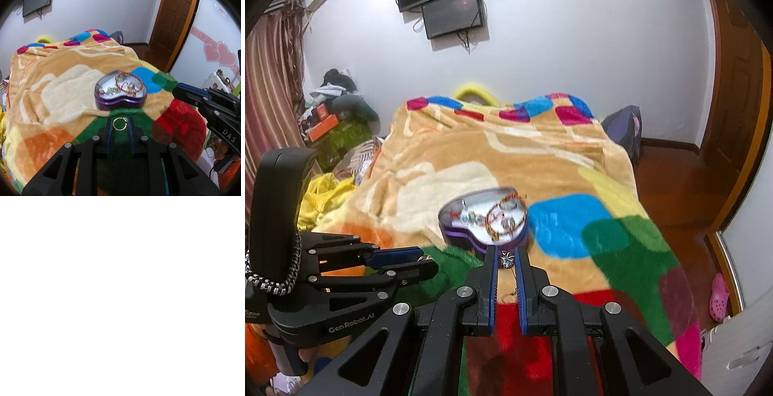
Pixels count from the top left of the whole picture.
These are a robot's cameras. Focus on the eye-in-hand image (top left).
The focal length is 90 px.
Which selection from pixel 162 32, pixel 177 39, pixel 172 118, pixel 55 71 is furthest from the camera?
pixel 162 32

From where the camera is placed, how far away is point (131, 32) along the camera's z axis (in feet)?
4.81

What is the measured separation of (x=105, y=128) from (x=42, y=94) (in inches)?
7.88

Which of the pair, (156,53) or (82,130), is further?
(156,53)

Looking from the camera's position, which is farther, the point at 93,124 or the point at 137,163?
the point at 93,124

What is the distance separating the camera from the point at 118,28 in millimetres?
1270

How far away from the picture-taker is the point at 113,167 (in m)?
0.11

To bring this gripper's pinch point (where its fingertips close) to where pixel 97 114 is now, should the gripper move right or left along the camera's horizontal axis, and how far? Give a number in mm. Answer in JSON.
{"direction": "left", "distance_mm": 42}

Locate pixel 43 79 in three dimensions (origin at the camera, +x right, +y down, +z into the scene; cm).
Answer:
(-22.0, -5.1, 19.2)

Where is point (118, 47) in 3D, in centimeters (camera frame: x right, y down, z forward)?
(-1.6, -28.7, 48.0)

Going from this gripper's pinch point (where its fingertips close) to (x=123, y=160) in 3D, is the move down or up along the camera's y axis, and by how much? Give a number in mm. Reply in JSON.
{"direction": "down", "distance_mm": 61}

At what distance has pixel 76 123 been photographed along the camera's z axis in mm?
146

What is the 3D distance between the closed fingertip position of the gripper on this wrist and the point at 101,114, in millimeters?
47

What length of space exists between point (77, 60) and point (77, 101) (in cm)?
14.8

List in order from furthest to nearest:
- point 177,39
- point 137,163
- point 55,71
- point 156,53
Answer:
1. point 156,53
2. point 177,39
3. point 55,71
4. point 137,163

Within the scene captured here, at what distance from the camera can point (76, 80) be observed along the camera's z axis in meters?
0.22

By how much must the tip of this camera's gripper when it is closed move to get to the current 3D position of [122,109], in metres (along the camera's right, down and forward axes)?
(0.004, -0.013, 0.038)

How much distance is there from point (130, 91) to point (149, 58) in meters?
1.60

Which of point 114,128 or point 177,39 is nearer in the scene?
point 114,128

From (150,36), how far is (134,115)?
2166 millimetres

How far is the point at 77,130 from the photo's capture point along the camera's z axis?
139 mm

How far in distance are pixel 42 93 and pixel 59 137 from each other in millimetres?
130

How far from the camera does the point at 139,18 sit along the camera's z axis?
1.26 metres

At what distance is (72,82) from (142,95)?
0.563 feet

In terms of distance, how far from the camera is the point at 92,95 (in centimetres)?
19.6

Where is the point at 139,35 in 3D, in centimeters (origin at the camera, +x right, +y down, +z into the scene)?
(38.9, -130.9, 161.9)

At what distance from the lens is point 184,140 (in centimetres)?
14.0
